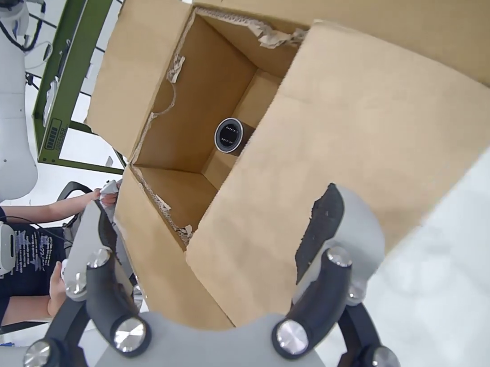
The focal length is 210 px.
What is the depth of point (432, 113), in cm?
10.6
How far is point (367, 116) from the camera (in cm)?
12.6
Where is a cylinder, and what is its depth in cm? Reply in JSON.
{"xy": [229, 136], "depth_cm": 32.3}
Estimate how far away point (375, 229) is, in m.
0.08
